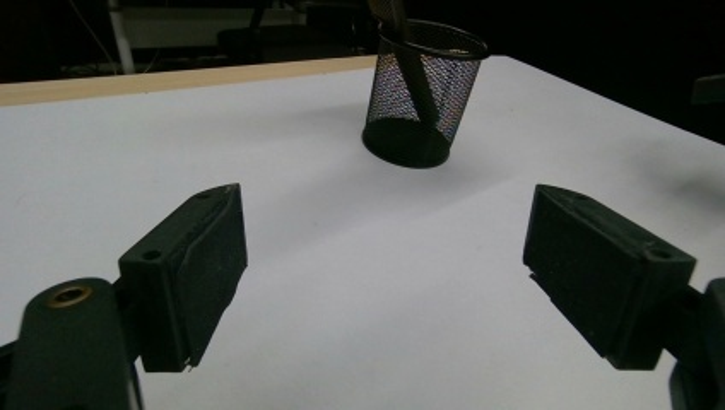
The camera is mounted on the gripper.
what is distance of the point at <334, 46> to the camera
approximately 48 inches

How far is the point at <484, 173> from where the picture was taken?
approximately 13 inches

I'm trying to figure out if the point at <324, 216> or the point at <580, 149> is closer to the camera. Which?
the point at <324, 216>

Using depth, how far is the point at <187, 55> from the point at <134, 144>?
approximately 74 inches

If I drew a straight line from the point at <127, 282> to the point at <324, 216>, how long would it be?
approximately 7 inches

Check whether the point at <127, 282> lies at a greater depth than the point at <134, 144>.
no

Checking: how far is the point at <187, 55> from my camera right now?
approximately 74 inches

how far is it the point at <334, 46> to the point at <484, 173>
approximately 41 inches

